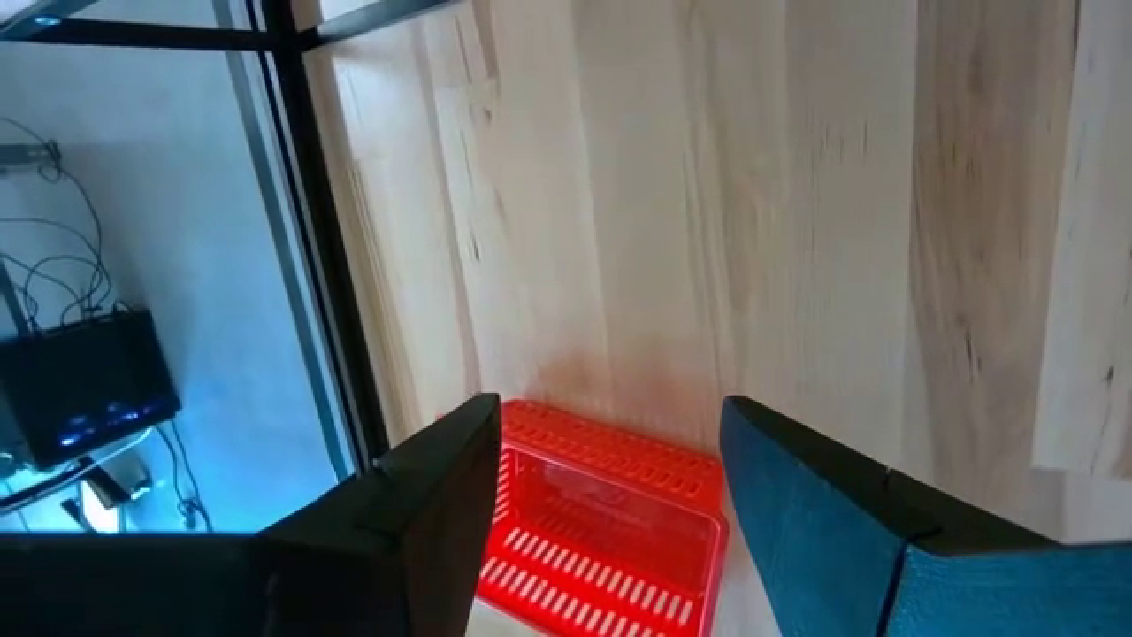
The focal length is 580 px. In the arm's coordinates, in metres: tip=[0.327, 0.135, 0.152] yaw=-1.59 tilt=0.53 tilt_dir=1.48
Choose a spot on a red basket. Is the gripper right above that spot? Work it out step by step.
Red basket: at (604, 560)
Going straight down, the gripper lands at: (790, 266)
Gap right in the picture: about -0.084 m
Gap up in the picture: about -0.186 m
Picture right, in the arm's axes = (cos(yaw), sin(yaw)) = (cos(-1.59), sin(-1.59)) = (-0.019, -1.000)
Picture up, in the arm's axes = (-sin(yaw), cos(yaw)) = (1.000, -0.019)
Move = gap right * picture right + gap up * picture up = -0.084 * (-0.019, -1.000) + (-0.186) * (1.000, -0.019) = (-0.184, 0.088) m
Target = tip + move = (0.327, 0.135) + (-0.184, 0.088) = (0.143, 0.223) m
Length of the move = sqrt((-0.184)^2 + 0.088^2) = 0.204 m
Lined up (within 0.02 m)? 0.204 >= 0.02, so no
